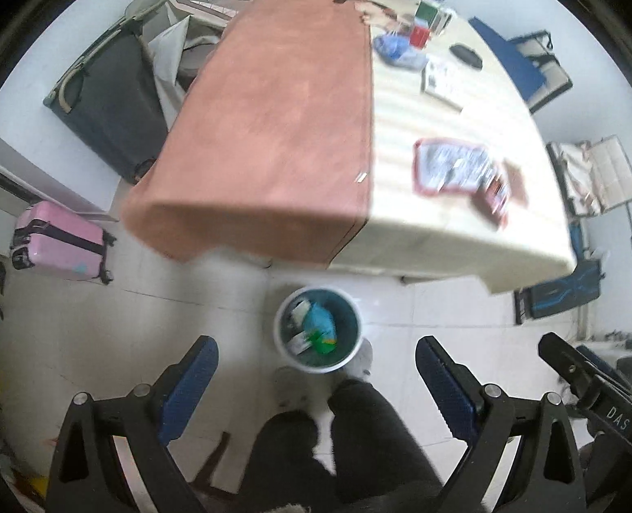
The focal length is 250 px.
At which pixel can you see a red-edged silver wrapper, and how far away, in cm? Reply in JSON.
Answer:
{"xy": [450, 166], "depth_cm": 23.3}

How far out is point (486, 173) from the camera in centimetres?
23.7

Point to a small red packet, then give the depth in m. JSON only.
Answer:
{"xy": [495, 197], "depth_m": 0.231}

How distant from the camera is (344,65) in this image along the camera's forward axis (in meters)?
0.261

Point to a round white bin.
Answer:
(284, 354)

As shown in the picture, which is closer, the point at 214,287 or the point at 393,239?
the point at 393,239

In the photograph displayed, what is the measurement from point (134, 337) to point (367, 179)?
987mm

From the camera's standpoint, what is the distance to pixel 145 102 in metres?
0.629

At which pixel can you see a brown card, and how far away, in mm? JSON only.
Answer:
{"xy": [515, 177], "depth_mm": 244}

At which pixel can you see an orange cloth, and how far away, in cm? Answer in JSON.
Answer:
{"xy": [272, 111], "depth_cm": 22.9}

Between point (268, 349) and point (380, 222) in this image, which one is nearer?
point (380, 222)

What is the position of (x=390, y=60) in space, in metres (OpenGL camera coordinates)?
(0.108, 0.286, -0.273)

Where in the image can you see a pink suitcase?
(60, 242)

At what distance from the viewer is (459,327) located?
2.910 feet

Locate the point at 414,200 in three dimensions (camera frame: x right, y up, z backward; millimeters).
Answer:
(91, 53, -218)

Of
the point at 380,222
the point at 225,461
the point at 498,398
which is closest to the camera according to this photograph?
the point at 498,398

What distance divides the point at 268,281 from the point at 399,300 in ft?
1.581

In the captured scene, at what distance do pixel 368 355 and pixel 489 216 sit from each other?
28.23 inches

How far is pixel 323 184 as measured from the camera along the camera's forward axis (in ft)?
0.698

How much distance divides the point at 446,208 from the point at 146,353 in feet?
3.327

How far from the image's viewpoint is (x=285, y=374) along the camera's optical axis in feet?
2.586

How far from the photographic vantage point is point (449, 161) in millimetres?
234

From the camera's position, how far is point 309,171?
21.5cm
